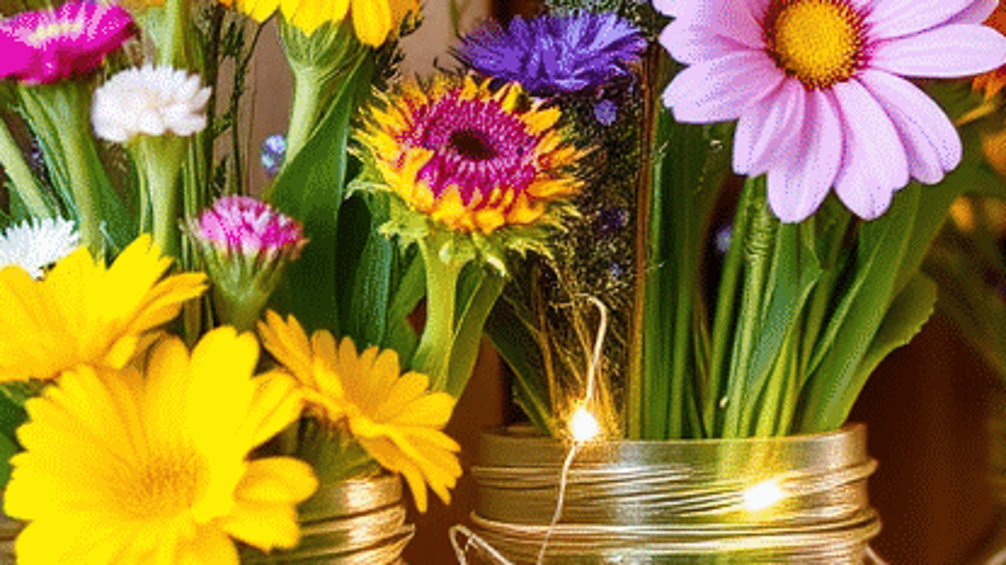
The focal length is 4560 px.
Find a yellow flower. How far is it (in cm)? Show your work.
Position in the image: (156, 476)
Edges: (15, 551), (296, 396)
Size in pixels = √((296 - 15)² + (551 - 396)²) = 321 px
True size ≈ 4.4 cm
Depth = focal length × true size / size in pixels = 4560 × 4.4 / 321 = 62.5 cm
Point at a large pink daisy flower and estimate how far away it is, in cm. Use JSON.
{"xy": [822, 32], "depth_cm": 68.8}
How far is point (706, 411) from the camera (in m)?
0.732
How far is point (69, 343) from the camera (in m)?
0.623
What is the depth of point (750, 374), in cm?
72.8
